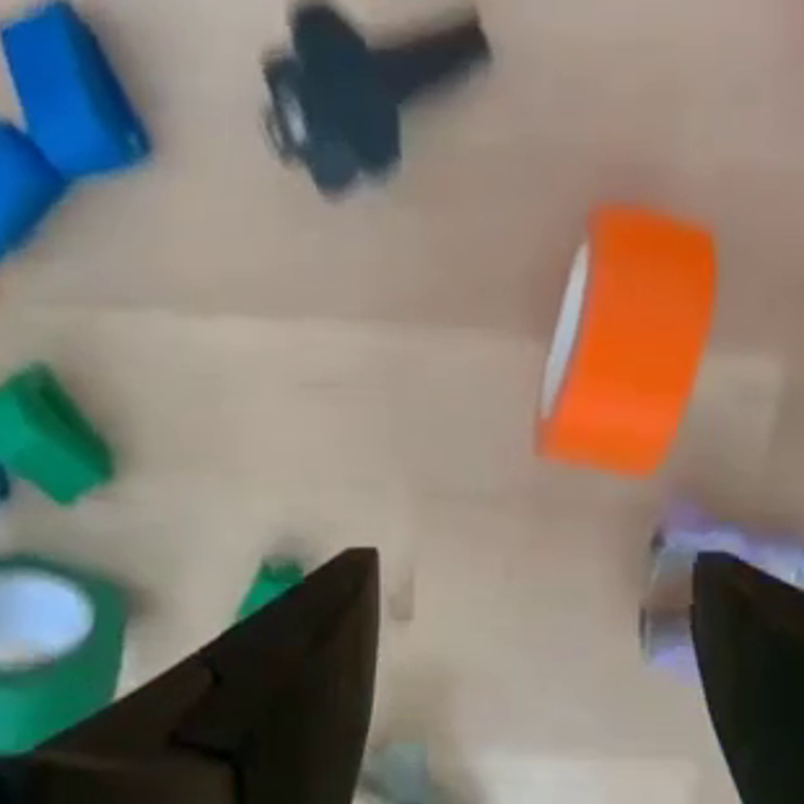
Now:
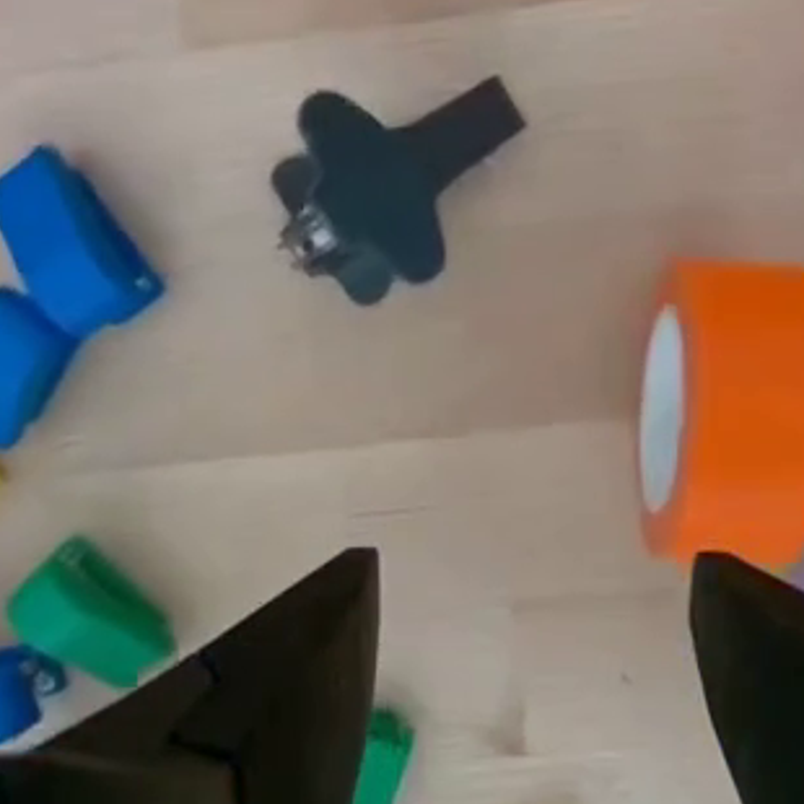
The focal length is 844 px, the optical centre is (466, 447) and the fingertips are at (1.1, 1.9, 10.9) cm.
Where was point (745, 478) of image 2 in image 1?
[613, 394]
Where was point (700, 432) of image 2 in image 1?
[584, 356]
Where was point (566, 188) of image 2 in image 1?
[520, 121]
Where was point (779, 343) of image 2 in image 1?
[660, 286]
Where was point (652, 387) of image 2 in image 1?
[565, 315]
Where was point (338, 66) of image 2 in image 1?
out of view
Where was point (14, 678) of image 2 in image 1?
out of view
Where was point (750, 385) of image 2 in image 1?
[633, 322]
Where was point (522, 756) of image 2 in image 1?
[406, 622]
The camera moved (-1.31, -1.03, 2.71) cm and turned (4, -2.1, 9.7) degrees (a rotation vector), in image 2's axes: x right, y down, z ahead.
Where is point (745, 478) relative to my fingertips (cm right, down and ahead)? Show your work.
Match in image 1: (613, 394)
Lens distortion: small
Without the rotation = (613, 394) rotated by (-4, 2.1, -9.7) degrees = (638, 426)
Parallax in x = 638 - 745 = -107 px
Pixels from centre = 638 - 466 = 172 px
Depth = (focal length * move right - pixels from centre * move ahead) / parallax = (844 * (-1.31) - 172 * 2.71) / (-107) = (-1105.64 - 466.12) / (-107) = -1571.76 / (-107) = 14.7 cm
Right of the camera = (x - centre x) * depth / focal length = (745 - 466) * 14.7 / 844 = 4.9 cm
Down from the camera = (y - centre y) * depth / focal length = (478 - 447) * 14.7 / 844 = 0.5 cm
From the fingertips = (right, down, depth) - fingertips = (4.9, 0.5, 14.7) - (1.1, 1.9, 10.9) = (3.8, -1.4, 3.8) cm
Between the fingers? no
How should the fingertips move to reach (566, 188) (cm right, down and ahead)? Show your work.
Match in image 1: (520, 121)
Lens distortion: small
Without the rotation = (520, 121) rotated by (-4, 2.1, -9.7) degrees = (500, 179)
Parallax in x = 500 - 566 = -66 px
Pixels from centre = 500 - 466 = 34 px
Depth = (focal length * move right - pixels from centre * move ahead) / parallax = (844 * (-1.31) - 34 * 2.71) / (-66) = (-1105.64 - 92.14) / (-66) = -1197.78 / (-66) = 18.1 cm
Right of the camera = (x - centre x) * depth / focal length = (566 - 466) * 18.1 / 844 = 2.1 cm
Down from the camera = (y - centre y) * depth / focal length = (188 - 447) * 18.1 / 844 = -5.6 cm
From the fingertips = (right, down, depth) - fingertips = (2.1, -5.6, 18.1) - (1.1, 1.9, 10.9) = (1.0, -7.5, 7.2) cm
Between the fingers? no
